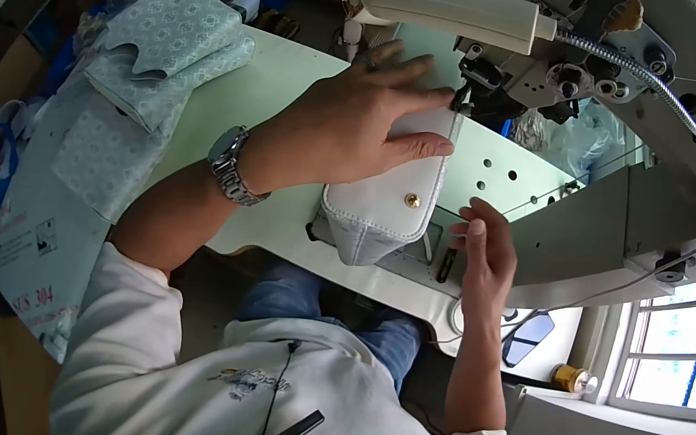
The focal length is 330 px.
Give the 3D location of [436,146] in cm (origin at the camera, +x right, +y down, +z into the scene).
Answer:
(7.2, -5.7, 26.0)

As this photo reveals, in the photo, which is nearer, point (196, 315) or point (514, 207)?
point (514, 207)

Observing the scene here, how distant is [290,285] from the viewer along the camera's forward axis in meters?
0.713

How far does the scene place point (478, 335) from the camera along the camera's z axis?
37.0cm

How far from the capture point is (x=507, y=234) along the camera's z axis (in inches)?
14.58

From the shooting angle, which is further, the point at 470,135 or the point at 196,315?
the point at 196,315

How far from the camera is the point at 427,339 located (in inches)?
29.44

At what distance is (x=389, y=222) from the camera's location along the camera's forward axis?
26.5cm

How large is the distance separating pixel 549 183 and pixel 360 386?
0.733m

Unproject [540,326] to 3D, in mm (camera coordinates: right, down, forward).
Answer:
(750, 450, 1109)

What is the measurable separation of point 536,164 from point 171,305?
34.63 inches

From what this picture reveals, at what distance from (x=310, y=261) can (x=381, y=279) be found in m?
0.158

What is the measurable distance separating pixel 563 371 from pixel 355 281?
578mm

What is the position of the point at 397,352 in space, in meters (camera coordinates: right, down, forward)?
(0.099, 0.287, 0.657)

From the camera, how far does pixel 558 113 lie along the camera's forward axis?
0.248m

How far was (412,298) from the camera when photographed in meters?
0.708

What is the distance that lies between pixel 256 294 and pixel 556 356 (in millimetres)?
748

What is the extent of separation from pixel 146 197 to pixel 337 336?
1.475ft

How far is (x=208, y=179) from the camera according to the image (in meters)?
0.248

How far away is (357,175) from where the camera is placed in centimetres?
24.5
